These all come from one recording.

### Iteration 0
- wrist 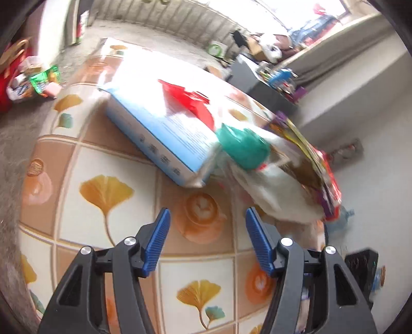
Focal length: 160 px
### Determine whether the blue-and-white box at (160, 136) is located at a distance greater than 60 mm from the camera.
yep

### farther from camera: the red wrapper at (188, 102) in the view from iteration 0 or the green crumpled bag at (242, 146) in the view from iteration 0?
the red wrapper

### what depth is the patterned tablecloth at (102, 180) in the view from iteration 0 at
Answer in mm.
approximately 143 mm


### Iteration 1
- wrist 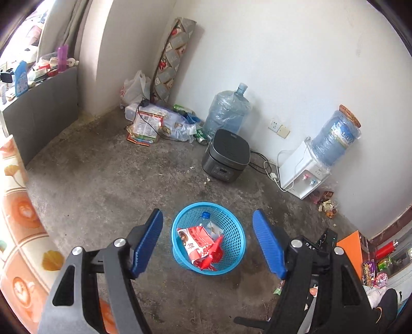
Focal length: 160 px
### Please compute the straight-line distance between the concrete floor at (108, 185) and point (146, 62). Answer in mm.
approximately 989 mm

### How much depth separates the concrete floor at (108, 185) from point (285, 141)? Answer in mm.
approximately 502 mm

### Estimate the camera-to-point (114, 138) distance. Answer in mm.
approximately 830 mm

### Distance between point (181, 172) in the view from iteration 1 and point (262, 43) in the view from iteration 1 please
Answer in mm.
approximately 1017 mm


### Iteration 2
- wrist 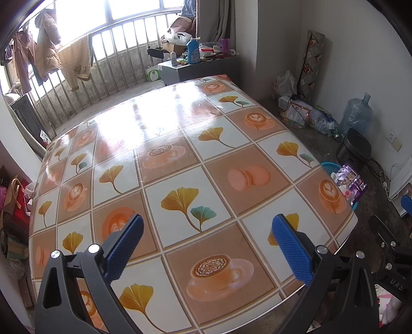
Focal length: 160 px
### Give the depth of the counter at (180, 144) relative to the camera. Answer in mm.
approximately 268 mm

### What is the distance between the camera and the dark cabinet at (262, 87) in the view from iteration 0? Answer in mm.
approximately 856 mm

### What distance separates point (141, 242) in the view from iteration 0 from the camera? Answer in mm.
approximately 77 mm

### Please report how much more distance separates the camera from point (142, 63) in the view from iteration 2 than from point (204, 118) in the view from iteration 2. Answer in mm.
approximately 1389 mm

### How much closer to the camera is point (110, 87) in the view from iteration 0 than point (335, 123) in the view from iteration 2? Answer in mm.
733 mm

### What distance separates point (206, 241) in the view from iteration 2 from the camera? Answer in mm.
approximately 168 mm

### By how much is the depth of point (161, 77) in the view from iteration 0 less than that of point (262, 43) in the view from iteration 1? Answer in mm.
497 mm

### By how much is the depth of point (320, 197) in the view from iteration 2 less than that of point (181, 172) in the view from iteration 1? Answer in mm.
686 mm

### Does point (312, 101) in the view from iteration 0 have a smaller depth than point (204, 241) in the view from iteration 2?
nope

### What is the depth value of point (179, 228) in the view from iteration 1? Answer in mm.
approximately 499 mm

